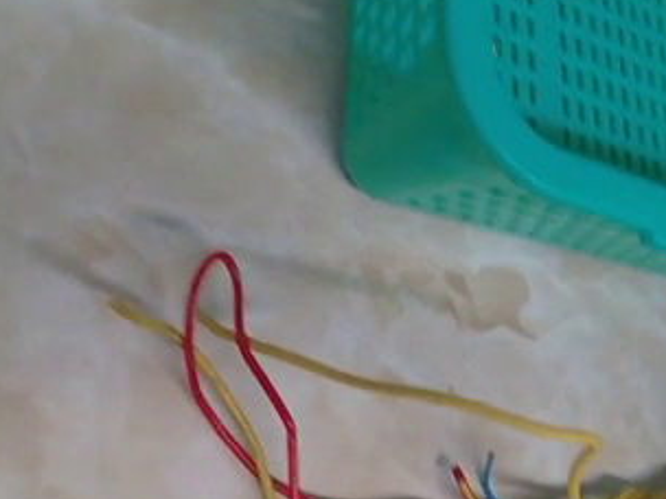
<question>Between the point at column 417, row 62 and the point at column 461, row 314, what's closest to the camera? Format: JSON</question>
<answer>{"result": "point at column 417, row 62"}</answer>
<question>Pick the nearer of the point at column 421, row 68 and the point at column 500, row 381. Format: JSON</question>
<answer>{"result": "point at column 421, row 68"}</answer>
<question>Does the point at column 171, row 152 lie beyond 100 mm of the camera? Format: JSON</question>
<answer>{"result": true}</answer>
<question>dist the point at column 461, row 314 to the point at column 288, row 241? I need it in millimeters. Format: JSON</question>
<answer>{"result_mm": 72}</answer>
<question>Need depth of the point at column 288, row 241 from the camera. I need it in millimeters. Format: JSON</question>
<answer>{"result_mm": 281}</answer>
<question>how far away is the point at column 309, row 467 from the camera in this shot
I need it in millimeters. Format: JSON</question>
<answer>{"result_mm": 264}</answer>
